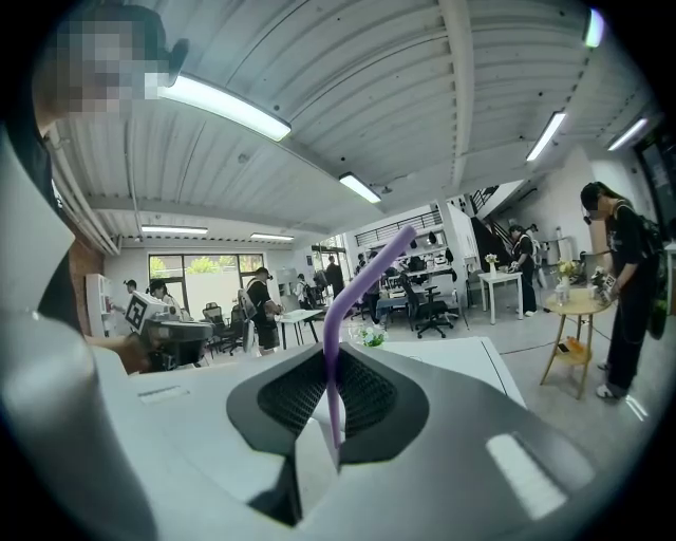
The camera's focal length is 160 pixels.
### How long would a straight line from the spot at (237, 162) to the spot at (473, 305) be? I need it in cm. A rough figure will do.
497 cm

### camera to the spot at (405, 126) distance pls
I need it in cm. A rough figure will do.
148 cm

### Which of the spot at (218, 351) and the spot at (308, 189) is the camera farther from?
the spot at (218, 351)

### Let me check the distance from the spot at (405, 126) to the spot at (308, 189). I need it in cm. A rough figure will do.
182 cm

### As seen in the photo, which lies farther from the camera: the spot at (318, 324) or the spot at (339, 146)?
the spot at (318, 324)

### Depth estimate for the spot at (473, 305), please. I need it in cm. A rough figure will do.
286 cm

